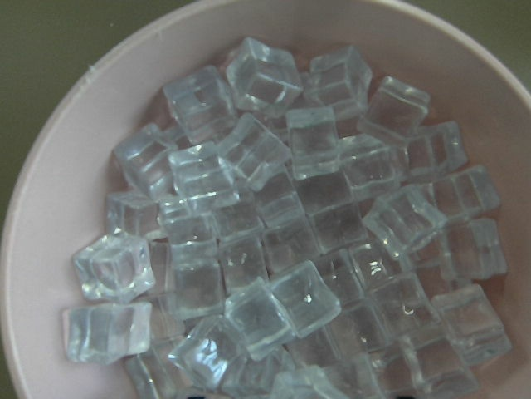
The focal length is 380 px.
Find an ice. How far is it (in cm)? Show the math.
Location: (104, 332)
Endpoints: (107, 303), (108, 363)
Size in the image = √((108 − 107)² + (363 − 303)²) = 60 px
Physical size ≈ 2.2 cm
Distance = focal length × physical size / size in the image = 380 × 2.2 / 60 = 13.9 cm
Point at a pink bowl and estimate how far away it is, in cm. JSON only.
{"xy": [56, 209], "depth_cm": 13.9}
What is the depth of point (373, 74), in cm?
16.3
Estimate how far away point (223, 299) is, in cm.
16.8
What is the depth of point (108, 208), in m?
0.16
